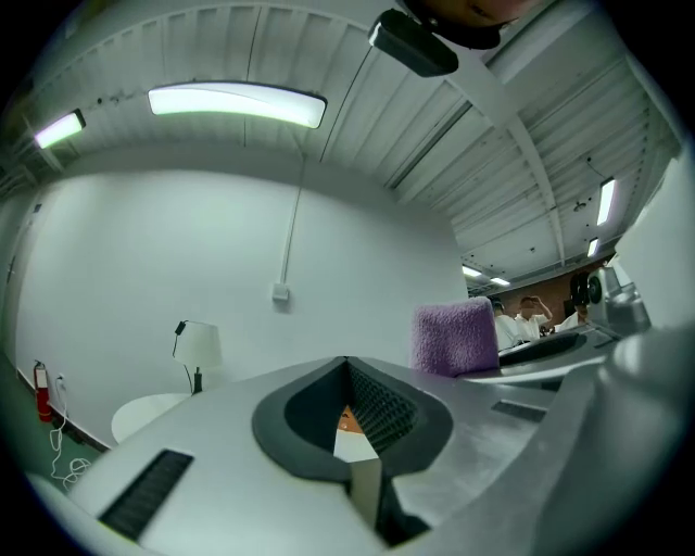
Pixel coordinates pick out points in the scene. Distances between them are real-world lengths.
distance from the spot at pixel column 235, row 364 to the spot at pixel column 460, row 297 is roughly 203.8cm
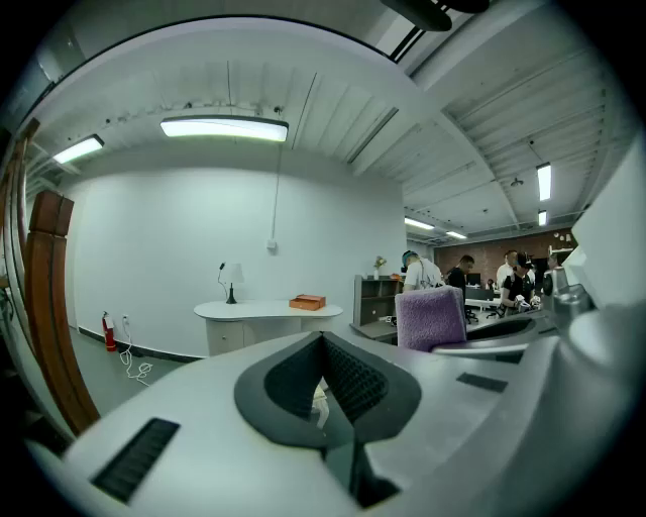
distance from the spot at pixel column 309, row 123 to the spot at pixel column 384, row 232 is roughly 166.1cm
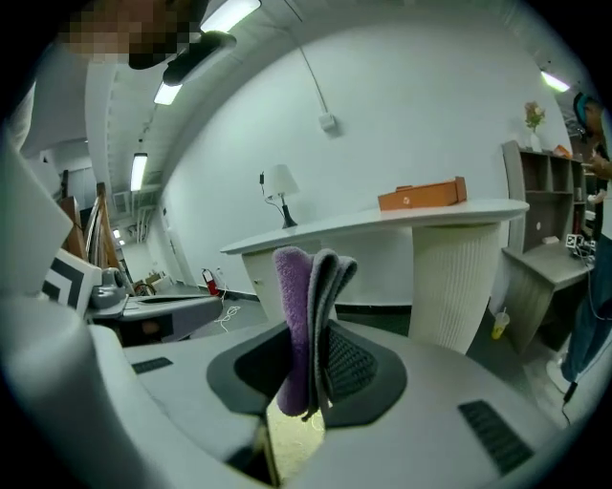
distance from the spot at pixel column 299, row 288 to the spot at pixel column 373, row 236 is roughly 81.9cm
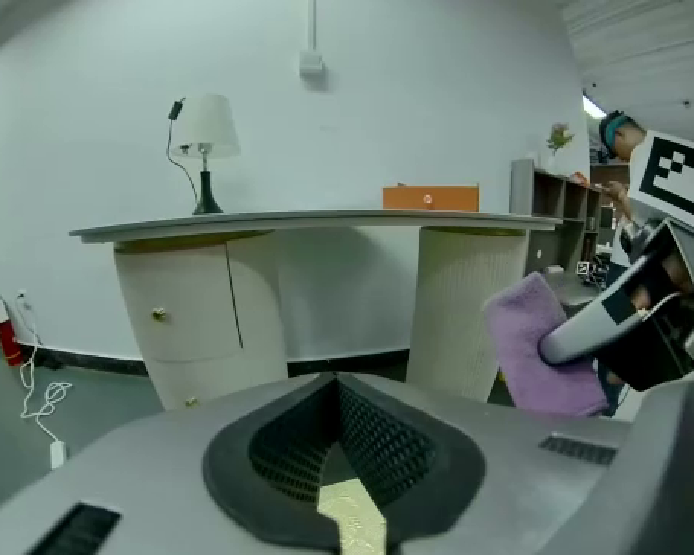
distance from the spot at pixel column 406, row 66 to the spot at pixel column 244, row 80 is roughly 67.0cm
